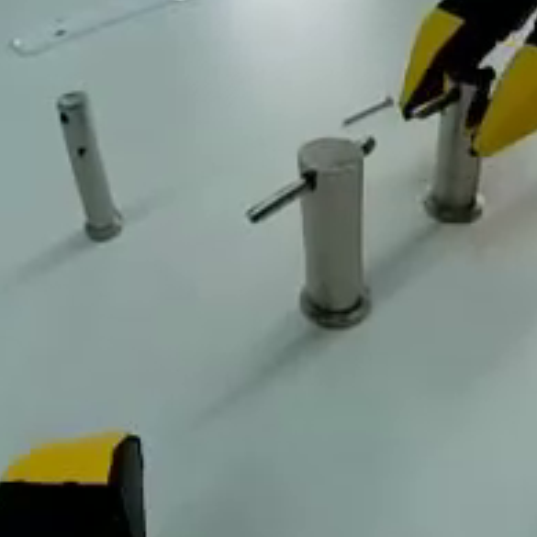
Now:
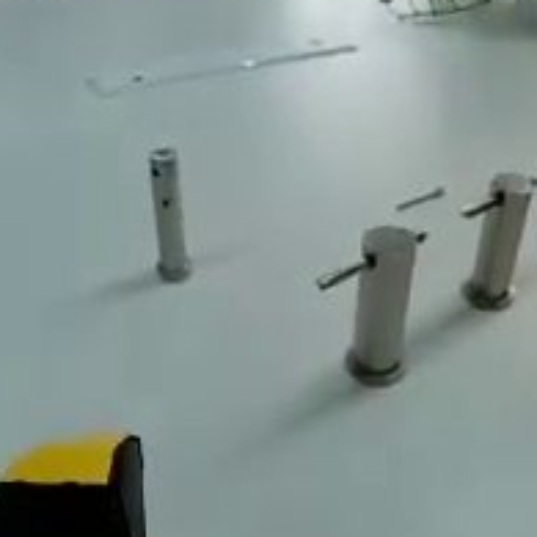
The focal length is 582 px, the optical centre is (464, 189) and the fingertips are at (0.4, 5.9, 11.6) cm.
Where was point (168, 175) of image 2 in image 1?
[79, 120]
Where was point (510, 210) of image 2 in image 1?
[468, 108]
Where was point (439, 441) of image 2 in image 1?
[419, 386]
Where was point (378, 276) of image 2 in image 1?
[322, 199]
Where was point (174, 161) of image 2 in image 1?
[84, 103]
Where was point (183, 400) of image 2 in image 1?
[136, 369]
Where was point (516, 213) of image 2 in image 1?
[475, 110]
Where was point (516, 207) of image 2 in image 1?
[474, 104]
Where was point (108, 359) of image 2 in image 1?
[42, 341]
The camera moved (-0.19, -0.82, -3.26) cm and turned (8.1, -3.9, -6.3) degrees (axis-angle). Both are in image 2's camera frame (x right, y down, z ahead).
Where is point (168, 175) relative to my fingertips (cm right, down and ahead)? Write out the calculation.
Match in image 1: (79, 120)
Lens distortion: too large to triangulate
Estimated depth ≈ 23.0 cm
Right of the camera ≈ -12.9 cm
Down from the camera ≈ -0.6 cm
Offset = (right, down, depth) - fingertips = (-12.9, -0.6, 23.0) - (0.4, 5.9, 11.6) = (-13.3, -6.5, 11.4) cm
Between the fingers? no
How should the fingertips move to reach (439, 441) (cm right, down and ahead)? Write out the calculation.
Match in image 1: (419, 386)
Lens distortion: too large to triangulate
Estimated depth ≈ 20.7 cm
Right of the camera ≈ -1.0 cm
Down from the camera ≈ 9.6 cm
Offset = (right, down, depth) - fingertips = (-1.0, 9.6, 20.7) - (0.4, 5.9, 11.6) = (-1.4, 3.7, 9.1) cm
Between the fingers? no
